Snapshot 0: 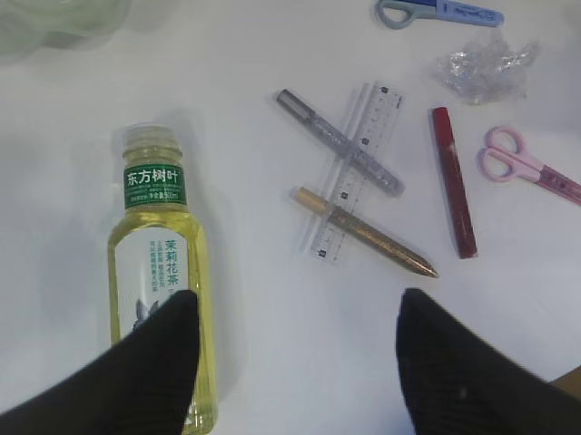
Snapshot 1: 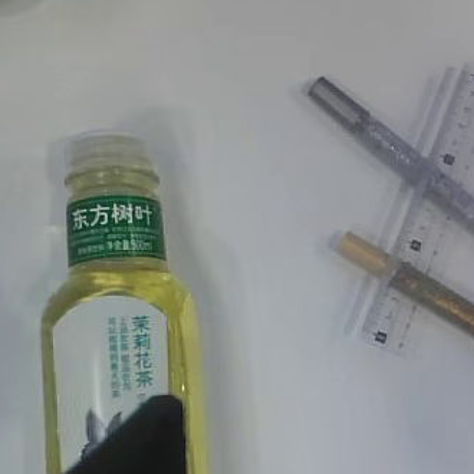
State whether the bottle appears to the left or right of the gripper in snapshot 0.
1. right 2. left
2

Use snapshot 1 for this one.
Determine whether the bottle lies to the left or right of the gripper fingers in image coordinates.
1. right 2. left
2

